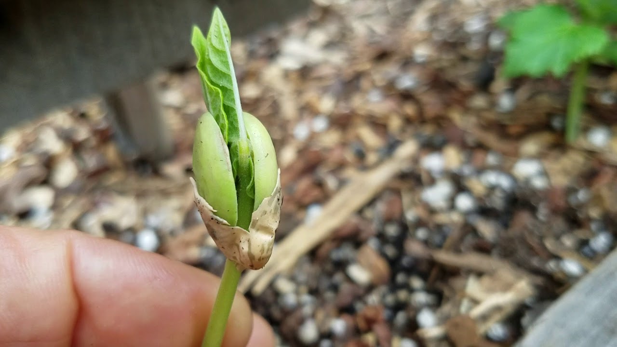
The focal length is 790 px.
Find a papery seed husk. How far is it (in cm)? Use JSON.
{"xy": [240, 237], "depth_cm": 10.9}
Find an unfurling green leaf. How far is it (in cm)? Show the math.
Pixel: (226, 105)
Opposite edges: (215, 9), (247, 226)
Apparent span = √((247 - 215)² + (226 - 9)²) = 219 px
Physical span ≈ 3.0 cm
Distance = focal length · physical span / apparent span = 790 · 3.0 / 219 = 10.8 cm
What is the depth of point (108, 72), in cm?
16.3
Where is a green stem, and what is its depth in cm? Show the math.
Pixel: (222, 306)
Opposite edges: (210, 346), (234, 262)
Apparent span = √((234 - 210)² + (346 - 262)²) = 87 px
Physical span ≈ 1.3 cm
Distance = focal length · physical span / apparent span = 790 · 1.3 / 87 = 11.8 cm
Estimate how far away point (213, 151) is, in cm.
10.5
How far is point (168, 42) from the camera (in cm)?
16.7
